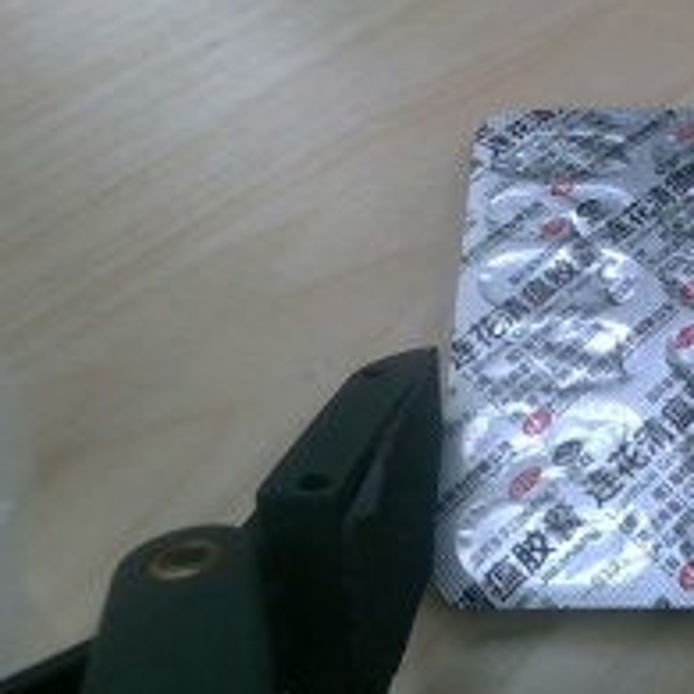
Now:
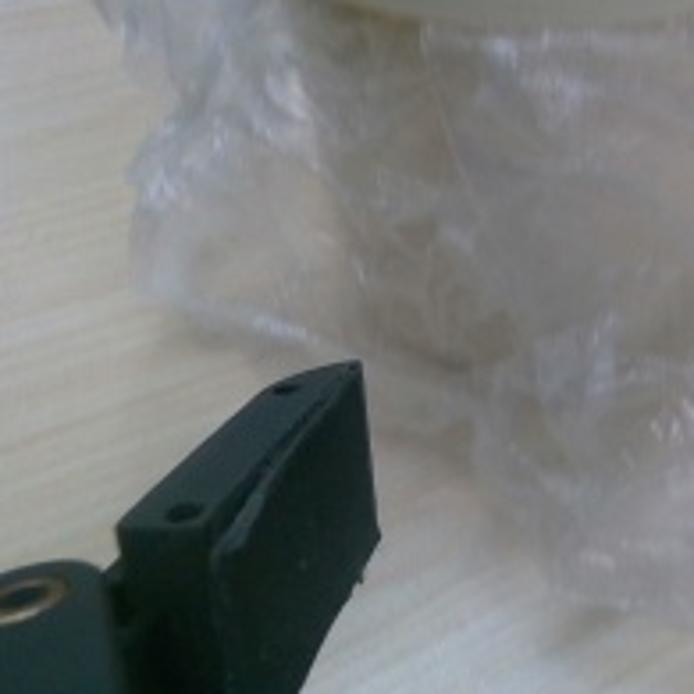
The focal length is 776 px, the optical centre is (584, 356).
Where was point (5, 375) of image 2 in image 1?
out of view
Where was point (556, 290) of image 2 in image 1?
out of view
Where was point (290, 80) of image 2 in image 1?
out of view
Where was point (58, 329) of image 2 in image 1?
out of view
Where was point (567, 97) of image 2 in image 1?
out of view
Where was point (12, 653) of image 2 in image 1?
on the gripper
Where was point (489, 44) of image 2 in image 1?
out of view
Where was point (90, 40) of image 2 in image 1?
out of view
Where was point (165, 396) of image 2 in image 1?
out of view
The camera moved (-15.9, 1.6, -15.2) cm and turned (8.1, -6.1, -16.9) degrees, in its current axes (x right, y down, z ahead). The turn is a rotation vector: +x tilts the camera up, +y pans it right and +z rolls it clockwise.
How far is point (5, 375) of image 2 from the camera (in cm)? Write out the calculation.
Match in image 1: out of view, so can't triangulate
Depth ≈ 23.8 cm
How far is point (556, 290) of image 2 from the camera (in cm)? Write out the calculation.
Match in image 1: out of view, so can't triangulate
Depth ≈ 18.2 cm
